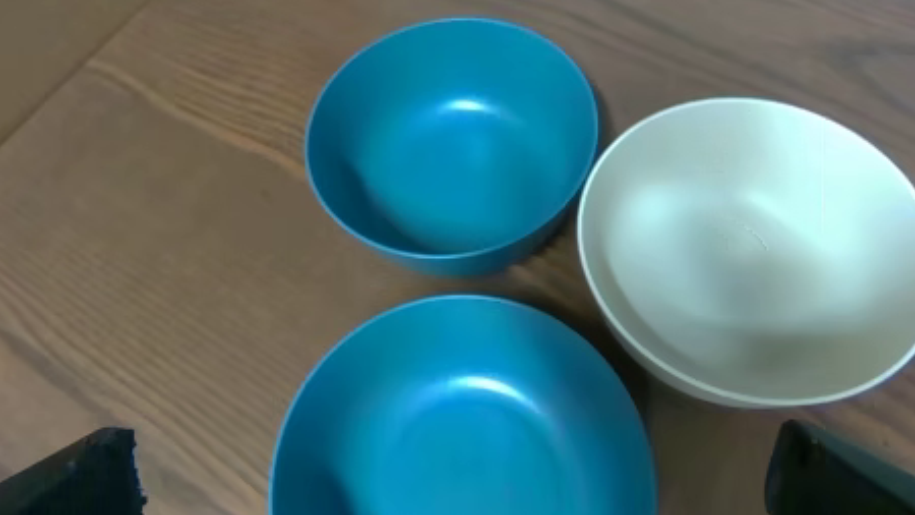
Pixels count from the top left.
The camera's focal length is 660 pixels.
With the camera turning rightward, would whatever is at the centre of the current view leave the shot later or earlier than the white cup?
earlier
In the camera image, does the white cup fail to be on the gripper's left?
yes
